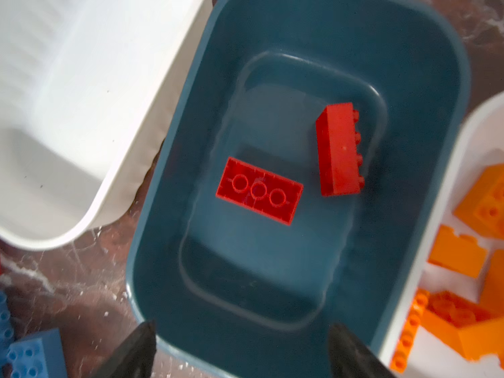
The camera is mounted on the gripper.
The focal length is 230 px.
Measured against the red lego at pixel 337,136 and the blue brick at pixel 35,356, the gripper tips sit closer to the red lego.
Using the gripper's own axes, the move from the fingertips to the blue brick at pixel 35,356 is 7 inches left, 5 inches down and 2 inches forward.
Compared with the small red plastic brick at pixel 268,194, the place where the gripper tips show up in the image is lower.
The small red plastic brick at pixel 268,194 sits 4 inches from the gripper's fingertips.
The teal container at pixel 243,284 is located 4 inches from the end effector's fingertips.
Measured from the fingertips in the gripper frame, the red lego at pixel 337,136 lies 3 inches right, 2 inches up and 4 inches forward.
